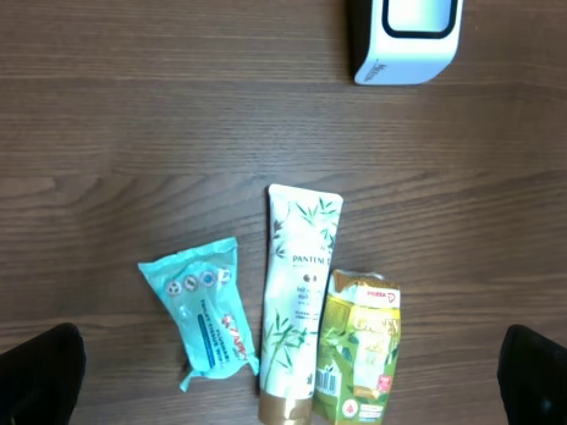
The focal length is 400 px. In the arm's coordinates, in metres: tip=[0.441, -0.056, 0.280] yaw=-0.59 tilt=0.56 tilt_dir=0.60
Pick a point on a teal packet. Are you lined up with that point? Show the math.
Teal packet: pixel (192, 277)
Going straight down, the gripper lands at: (216, 260)
Error right in the image ~ -0.021 m
Error up in the image ~ -0.014 m
Image right, in the arm's axes = (cos(yaw), sin(yaw)) = (cos(-0.59), sin(-0.59)) = (0.831, -0.556)
Image up, in the arm's axes = (-sin(yaw), cos(yaw)) = (0.556, 0.831)
Move = error right * image right + error up * image up = -0.021 * (0.831, -0.556) + (-0.014) * (0.556, 0.831) = (-0.025, 0.000) m
Target = tip + move = (0.441, -0.056) + (-0.025, 0.000) = (0.416, -0.056) m
Distance to move = sqrt((-0.025)**2 + 0.000**2) = 0.025 m
Lined up (within 0.02 m)? 0.025 >= 0.02, so no
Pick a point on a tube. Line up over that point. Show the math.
Tube: pixel (303, 209)
Going straight down, the gripper lands at: (216, 260)
Error right in the image ~ 0.080 m
Error up in the image ~ 0.048 m
Image right, in the arm's axes = (cos(yaw), sin(yaw)) = (cos(-0.59), sin(-0.59)) = (0.831, -0.556)
Image up, in the arm's axes = (-sin(yaw), cos(yaw)) = (0.556, 0.831)
Move = error right * image right + error up * image up = 0.080 * (0.831, -0.556) + 0.048 * (0.556, 0.831) = (0.093, -0.005) m
Target = tip + move = (0.441, -0.056) + (0.093, -0.005) = (0.534, -0.061) m
Distance to move = sqrt(0.093**2 + (-0.005)**2) = 0.093 m
Lined up before moving (within 0.02 m)? 0.093 >= 0.02, so no
